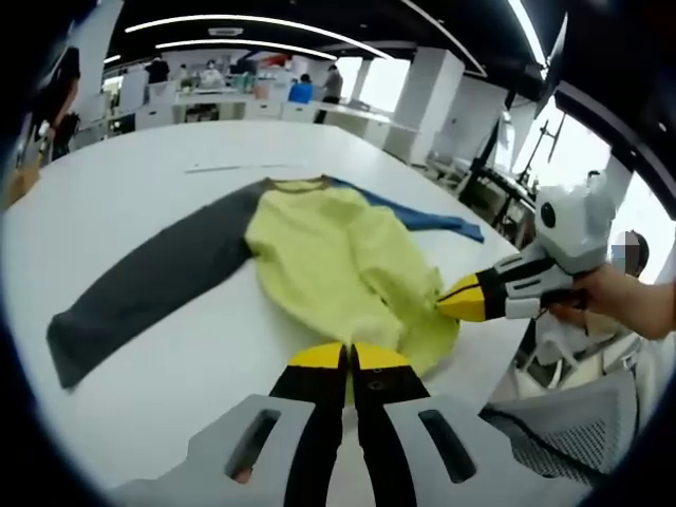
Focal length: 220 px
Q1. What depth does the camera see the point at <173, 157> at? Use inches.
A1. 15.7 in

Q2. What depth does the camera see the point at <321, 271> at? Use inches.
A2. 8.5 in

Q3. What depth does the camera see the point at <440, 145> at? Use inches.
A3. 164.9 in

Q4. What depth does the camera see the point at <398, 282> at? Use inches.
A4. 8.1 in

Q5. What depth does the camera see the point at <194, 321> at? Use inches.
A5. 6.4 in

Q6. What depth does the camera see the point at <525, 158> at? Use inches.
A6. 120.4 in

